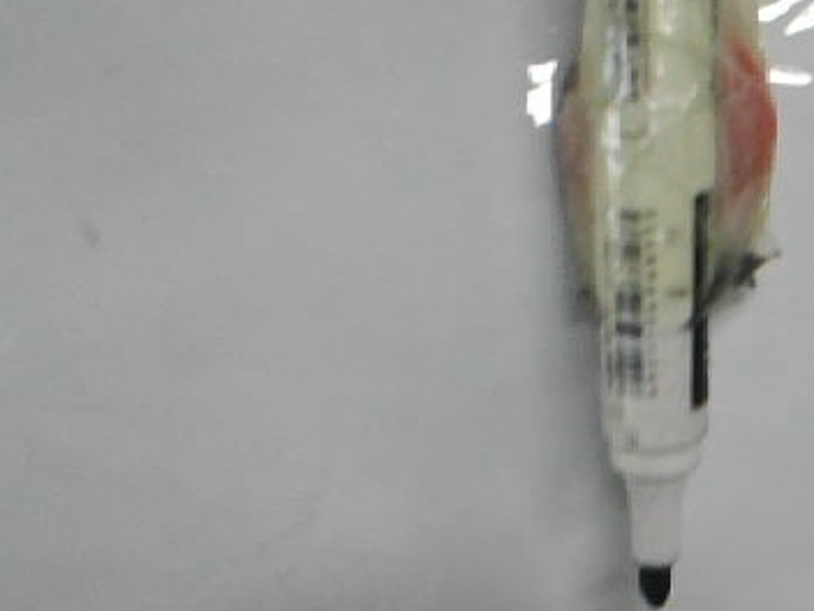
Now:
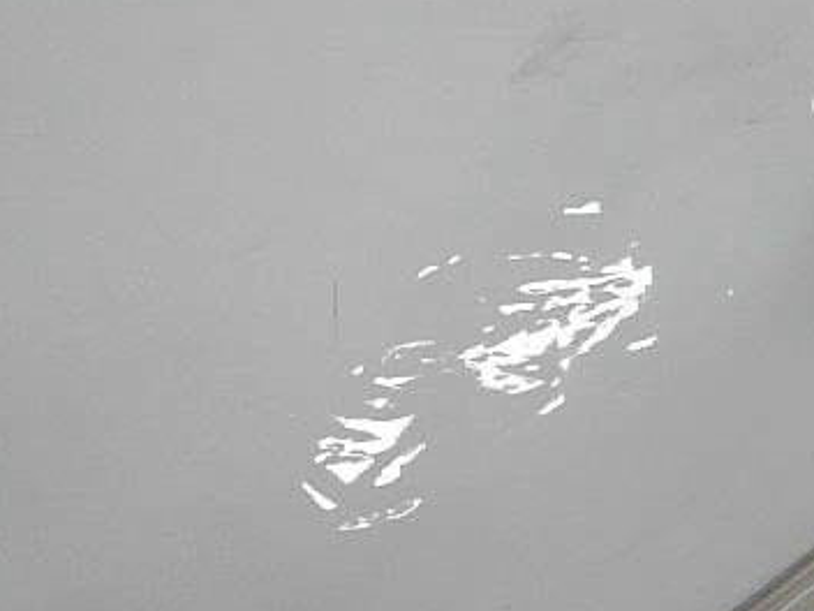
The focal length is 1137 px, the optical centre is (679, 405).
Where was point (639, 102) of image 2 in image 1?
out of view
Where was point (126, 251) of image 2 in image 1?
out of view
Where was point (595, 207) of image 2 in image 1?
out of view
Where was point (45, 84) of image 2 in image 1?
out of view
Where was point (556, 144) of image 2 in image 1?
out of view
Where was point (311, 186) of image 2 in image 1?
out of view
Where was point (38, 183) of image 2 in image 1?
out of view
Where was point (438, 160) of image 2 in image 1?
out of view
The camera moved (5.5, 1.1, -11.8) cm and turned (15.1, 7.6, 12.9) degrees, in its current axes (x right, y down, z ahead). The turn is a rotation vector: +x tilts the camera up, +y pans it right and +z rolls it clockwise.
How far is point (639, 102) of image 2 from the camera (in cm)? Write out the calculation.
In image 1: out of view, so can't triangulate
Depth by eye ≈ 30.9 cm
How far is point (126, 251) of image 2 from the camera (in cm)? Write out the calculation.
In image 1: out of view, so can't triangulate
Depth by eye ≈ 26.3 cm
